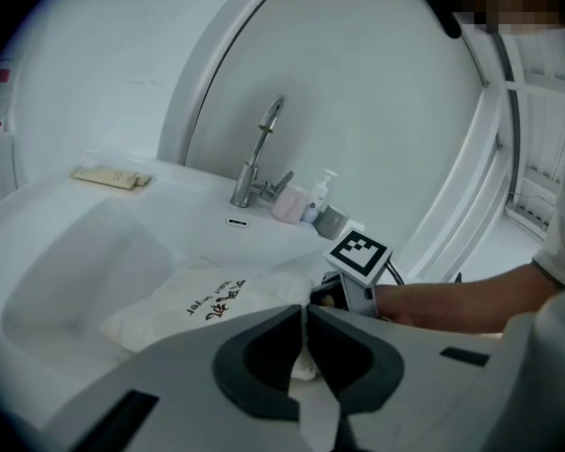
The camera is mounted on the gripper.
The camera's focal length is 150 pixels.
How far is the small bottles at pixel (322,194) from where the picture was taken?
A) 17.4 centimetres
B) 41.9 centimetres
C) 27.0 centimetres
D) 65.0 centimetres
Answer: B) 41.9 centimetres
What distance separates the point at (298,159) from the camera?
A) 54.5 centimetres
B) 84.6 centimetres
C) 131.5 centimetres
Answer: A) 54.5 centimetres
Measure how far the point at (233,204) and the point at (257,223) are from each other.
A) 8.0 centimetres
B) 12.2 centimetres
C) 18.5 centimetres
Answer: A) 8.0 centimetres
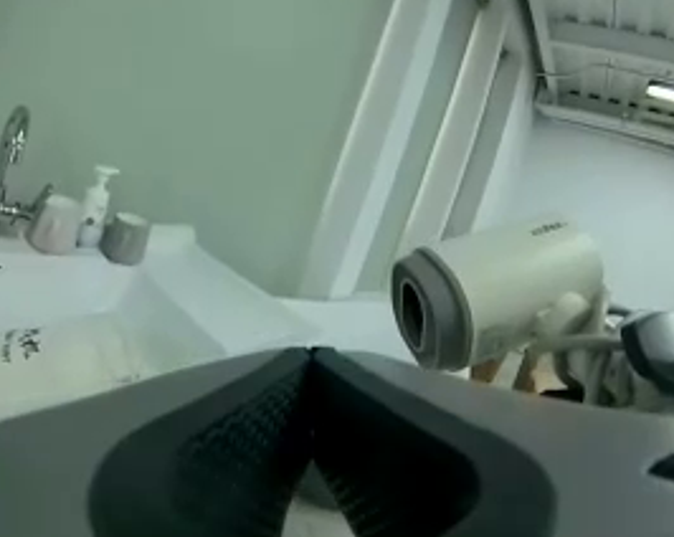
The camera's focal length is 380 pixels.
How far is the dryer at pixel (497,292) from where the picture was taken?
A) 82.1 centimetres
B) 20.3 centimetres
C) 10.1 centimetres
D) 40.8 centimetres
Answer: B) 20.3 centimetres
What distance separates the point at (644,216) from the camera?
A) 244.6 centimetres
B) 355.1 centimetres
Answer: B) 355.1 centimetres
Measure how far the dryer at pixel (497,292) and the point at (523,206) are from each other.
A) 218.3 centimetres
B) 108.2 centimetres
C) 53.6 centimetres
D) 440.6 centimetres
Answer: D) 440.6 centimetres
